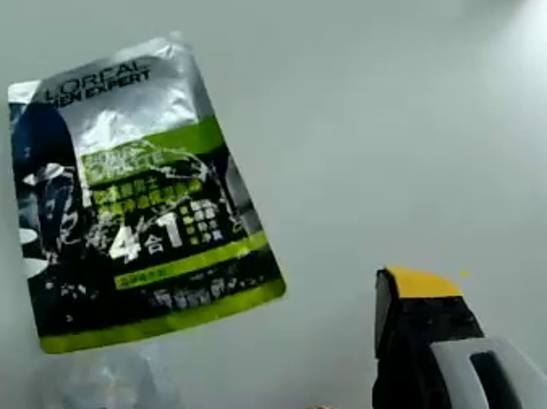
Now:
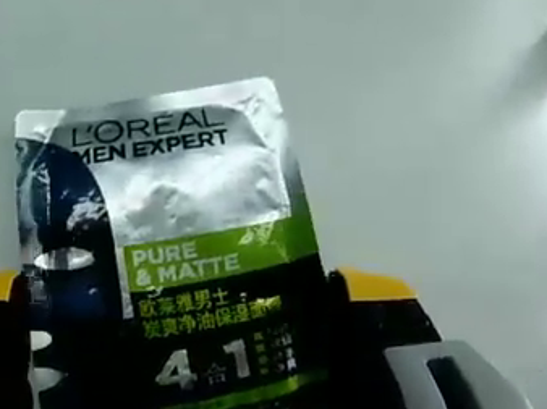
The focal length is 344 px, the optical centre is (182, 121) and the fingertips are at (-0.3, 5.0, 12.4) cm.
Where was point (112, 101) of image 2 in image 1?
[75, 67]
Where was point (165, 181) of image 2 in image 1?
[109, 109]
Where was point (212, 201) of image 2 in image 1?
[142, 117]
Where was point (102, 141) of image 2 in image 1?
[66, 93]
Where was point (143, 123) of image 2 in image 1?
[93, 77]
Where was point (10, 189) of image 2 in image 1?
[6, 142]
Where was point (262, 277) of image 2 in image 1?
[182, 164]
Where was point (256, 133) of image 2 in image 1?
[171, 69]
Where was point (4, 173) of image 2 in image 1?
[1, 132]
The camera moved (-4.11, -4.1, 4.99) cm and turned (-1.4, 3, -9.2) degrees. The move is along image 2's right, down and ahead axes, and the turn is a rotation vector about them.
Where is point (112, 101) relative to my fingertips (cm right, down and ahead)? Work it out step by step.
In image 1: (75, 67)
Lens distortion: small
Without the rotation = (75, 67) rotated by (1.4, -3, 9.2) degrees = (65, 39)
Disparity in y = 39 − 101 = -62 px
Pixels from centre = 39 − 121 = -82 px
Depth = (focal length × move down − pixels from centre × move ahead) / disparity = (344 × (-4.1) − (-82) × 4.99) / (-62) = (-1410.4 − (-409.18)) / (-62) = -1001.22 / (-62) = 16.1 cm
Right of the camera = (x − centre x) × depth / focal length = (112 − 182) × 16.1 / 344 = -3.3 cm
Down from the camera = (y − centre y) × depth / focal length = (101 − 121) × 16.1 / 344 = -0.9 cm
From the fingertips = (right, down, depth) − fingertips = (-3.3, -0.9, 16.1) − (-0.3, 5.0, 12.4) = (-3.0, -5.9, 3.7) cm
Would the fingertips close on that exact spot? no
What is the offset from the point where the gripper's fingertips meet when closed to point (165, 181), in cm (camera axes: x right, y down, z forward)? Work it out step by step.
In image 1: (109, 109)
Lens distortion: small
Without the rotation = (109, 109) rotated by (1.4, -3, 9.2) degrees = (93, 87)
Disparity in y = 87 − 181 = -94 px
Pixels from centre = 87 − 121 = -34 px
Depth = (focal length × move down − pixels from centre × move ahead) / disparity = (344 × (-4.1) − (-34) × 4.99) / (-94) = (-1410.4 − (-169.66)) / (-94) = -1240.74 / (-94) = 13.2 cm
Right of the camera = (x − centre x) × depth / focal length = (165 − 182) × 13.2 / 344 = -0.7 cm
Down from the camera = (y − centre y) × depth / focal length = (181 − 121) × 13.2 / 344 = 2.3 cm
From the fingertips = (right, down, depth) − fingertips = (-0.7, 2.3, 13.2) − (-0.3, 5.0, 12.4) = (-0.4, -2.7, 0.8) cm
Would the fingertips close on that exact spot? no
